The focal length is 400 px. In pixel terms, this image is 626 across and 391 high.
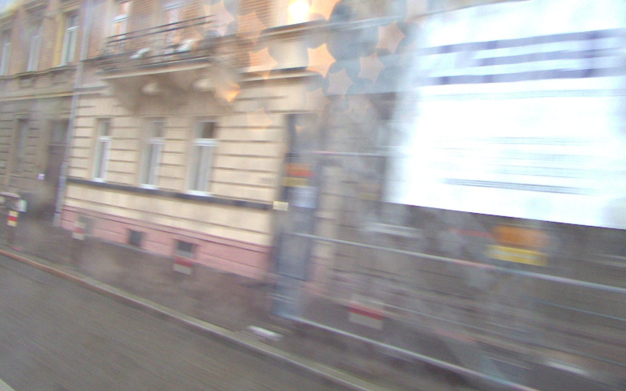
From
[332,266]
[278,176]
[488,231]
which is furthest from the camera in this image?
[278,176]

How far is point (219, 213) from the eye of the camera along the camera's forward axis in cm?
922

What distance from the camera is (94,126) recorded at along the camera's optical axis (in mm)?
12853

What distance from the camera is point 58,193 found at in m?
14.2

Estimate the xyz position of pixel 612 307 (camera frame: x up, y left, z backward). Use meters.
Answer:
(-1.41, -3.93, -4.91)

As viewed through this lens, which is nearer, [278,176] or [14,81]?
[278,176]

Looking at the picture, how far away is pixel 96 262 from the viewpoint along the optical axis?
26.0ft

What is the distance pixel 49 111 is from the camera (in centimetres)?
1460

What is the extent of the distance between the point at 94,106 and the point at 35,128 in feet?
12.6

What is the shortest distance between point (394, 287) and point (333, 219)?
162cm

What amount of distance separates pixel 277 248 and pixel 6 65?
642 inches

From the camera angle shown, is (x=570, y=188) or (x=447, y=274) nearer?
(x=570, y=188)

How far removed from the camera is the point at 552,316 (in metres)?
5.19

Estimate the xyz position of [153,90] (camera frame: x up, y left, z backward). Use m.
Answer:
(2.33, 3.68, -9.80)

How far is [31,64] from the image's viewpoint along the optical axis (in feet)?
53.5

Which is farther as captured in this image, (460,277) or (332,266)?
(332,266)

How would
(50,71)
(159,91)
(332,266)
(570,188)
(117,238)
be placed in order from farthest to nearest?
1. (50,71)
2. (117,238)
3. (159,91)
4. (332,266)
5. (570,188)

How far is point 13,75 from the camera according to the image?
16.7m

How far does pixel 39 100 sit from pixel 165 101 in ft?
26.0

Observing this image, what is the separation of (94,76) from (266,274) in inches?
360

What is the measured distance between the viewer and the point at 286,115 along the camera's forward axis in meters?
8.49

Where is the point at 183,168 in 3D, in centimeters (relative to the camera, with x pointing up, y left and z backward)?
(63, 316, -1020)

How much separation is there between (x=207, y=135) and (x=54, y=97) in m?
7.13
